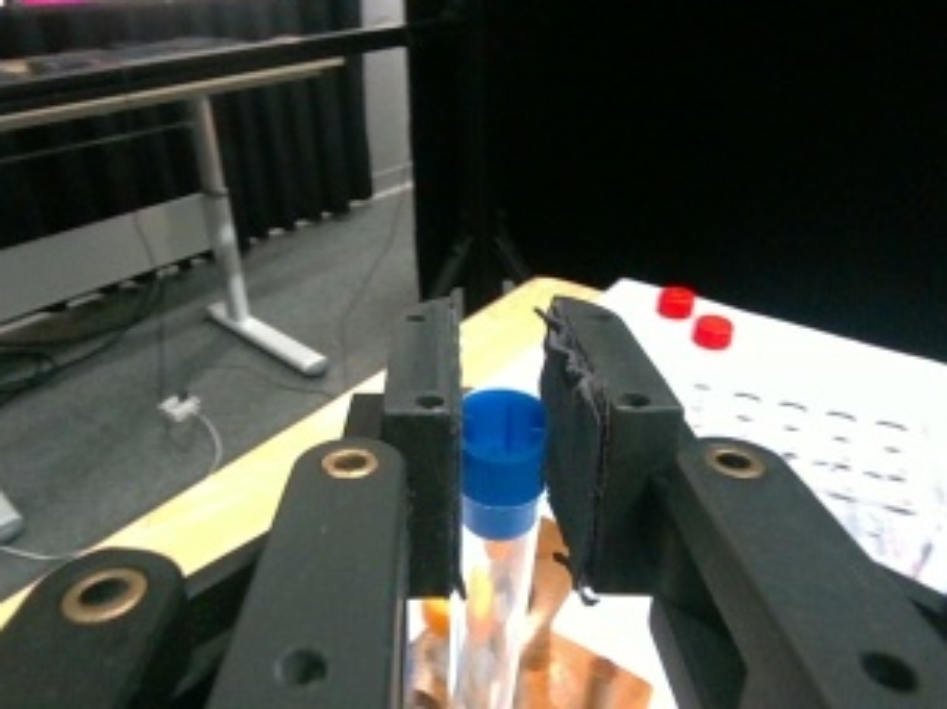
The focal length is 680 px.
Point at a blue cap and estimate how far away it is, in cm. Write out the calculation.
Location: (504, 432)
Edge pixels: (504, 391), (504, 538)
Apparent size = 538 - 391 = 147 px
Real size ≈ 2.0 cm
Distance from the camera = focal length · real size / apparent size = 680 · 2.0 / 147 = 9.3 cm
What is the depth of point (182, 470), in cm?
141.1
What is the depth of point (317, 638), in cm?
4.9
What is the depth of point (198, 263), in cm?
232.4
